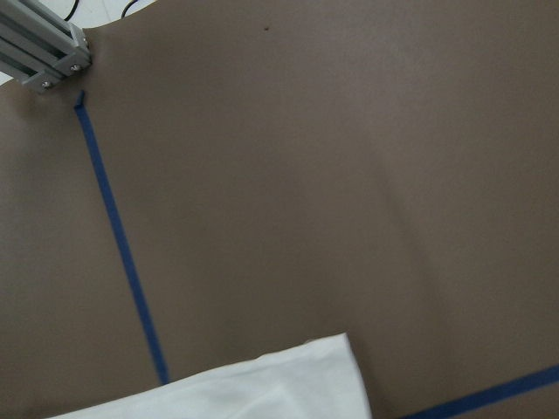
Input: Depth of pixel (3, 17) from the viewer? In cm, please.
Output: about 29.7 cm
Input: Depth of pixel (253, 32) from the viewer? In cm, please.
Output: about 33.8 cm
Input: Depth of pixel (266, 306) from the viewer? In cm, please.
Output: about 31.0 cm
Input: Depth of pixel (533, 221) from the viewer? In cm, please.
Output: about 27.5 cm
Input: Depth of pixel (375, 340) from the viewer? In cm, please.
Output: about 29.0 cm
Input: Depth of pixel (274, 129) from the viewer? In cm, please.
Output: about 32.4 cm
